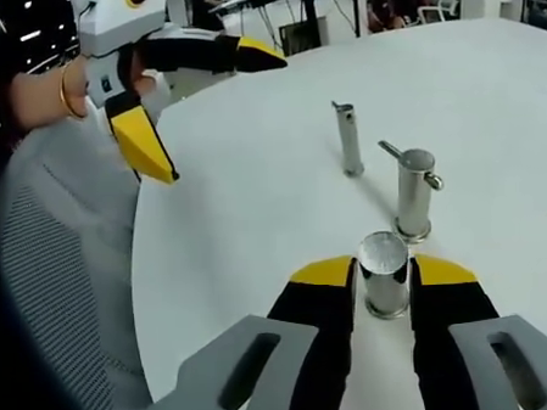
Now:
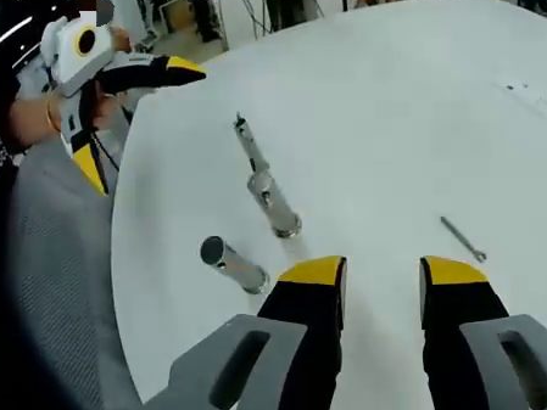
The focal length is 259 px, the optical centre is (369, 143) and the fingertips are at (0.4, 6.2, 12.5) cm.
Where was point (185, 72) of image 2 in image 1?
[261, 55]
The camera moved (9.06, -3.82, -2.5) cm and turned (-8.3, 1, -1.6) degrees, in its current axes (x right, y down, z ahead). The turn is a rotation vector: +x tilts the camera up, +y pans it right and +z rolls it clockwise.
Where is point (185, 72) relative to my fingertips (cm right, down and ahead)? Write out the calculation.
Same point in image 1: (261, 55)
Lens distortion: too large to triangulate
Depth ≈ 20.8 cm
Right of the camera ≈ -18.9 cm
Down from the camera ≈ -7.3 cm
From the fingertips = (right, down, depth) - fingertips = (-18.9, -7.3, 20.8) - (0.4, 6.2, 12.5) = (-19.3, -13.5, 8.3) cm
Between the fingers? no
